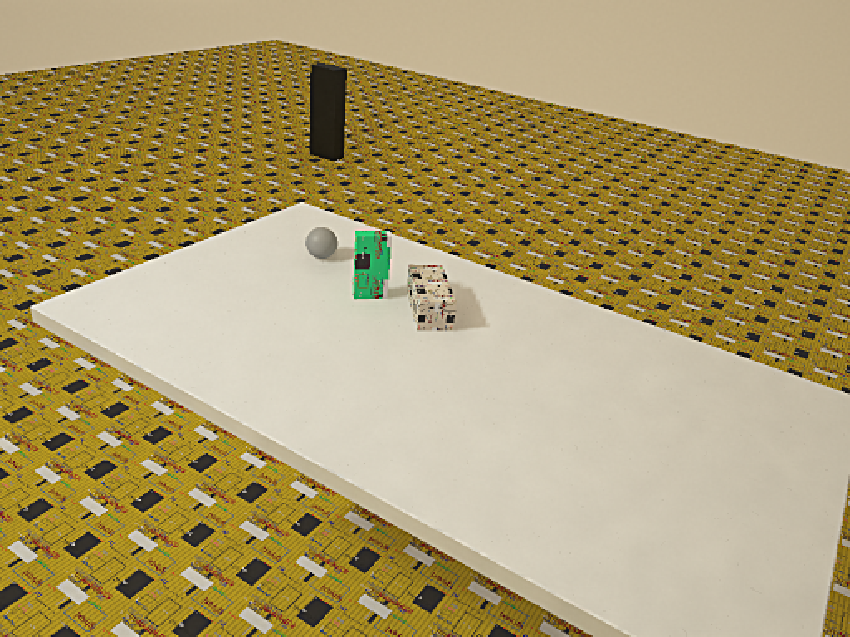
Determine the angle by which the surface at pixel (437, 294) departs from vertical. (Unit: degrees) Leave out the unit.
89

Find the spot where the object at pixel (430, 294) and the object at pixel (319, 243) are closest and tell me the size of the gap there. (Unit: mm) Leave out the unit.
161

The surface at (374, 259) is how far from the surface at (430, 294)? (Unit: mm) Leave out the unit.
114

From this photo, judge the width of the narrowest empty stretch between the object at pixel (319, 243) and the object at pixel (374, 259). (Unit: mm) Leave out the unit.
116

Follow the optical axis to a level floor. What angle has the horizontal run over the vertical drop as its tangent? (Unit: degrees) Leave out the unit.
60

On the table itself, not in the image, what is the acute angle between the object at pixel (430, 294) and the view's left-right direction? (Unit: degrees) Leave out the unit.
82

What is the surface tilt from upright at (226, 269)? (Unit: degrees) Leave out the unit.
90

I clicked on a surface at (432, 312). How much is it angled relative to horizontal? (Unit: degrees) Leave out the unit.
90

